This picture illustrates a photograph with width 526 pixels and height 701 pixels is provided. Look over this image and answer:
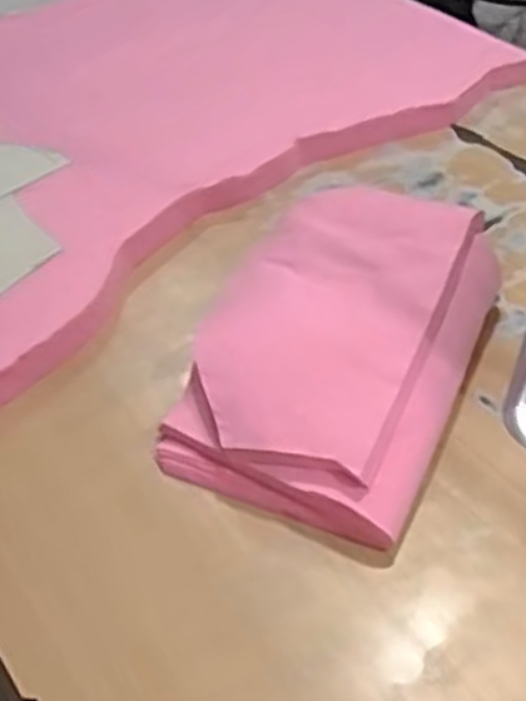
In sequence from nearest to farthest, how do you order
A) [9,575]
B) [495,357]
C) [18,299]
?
[9,575], [495,357], [18,299]

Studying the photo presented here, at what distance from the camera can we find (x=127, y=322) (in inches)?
44.88

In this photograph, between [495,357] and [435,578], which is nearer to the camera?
[435,578]

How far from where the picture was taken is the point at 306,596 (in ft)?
2.78

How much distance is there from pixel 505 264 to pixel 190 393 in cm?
47.9

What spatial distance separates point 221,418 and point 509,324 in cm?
39.5

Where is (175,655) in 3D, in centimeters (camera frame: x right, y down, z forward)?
(-7.9, 28.2, 83.2)

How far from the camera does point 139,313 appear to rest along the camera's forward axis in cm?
114.2

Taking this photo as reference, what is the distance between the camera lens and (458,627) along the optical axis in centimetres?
81.0

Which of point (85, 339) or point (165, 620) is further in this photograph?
point (85, 339)

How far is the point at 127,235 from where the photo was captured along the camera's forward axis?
122.7 centimetres

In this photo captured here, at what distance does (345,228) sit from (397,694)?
53.0 cm

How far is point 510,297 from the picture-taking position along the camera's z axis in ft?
3.65

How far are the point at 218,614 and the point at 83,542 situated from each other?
17.9 cm

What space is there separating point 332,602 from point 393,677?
9.1 centimetres

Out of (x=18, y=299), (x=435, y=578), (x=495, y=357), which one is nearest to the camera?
(x=435, y=578)

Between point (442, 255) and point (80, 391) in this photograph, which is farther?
point (80, 391)

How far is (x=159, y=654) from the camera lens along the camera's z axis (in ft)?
2.74

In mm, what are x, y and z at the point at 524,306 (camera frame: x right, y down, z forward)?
(339, -58, 1095)

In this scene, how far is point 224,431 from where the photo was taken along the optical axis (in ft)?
3.01

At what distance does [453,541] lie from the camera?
87.0cm

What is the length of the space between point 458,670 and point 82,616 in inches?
14.37

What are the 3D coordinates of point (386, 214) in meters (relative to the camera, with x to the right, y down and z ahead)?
(0.151, -0.166, 1.036)
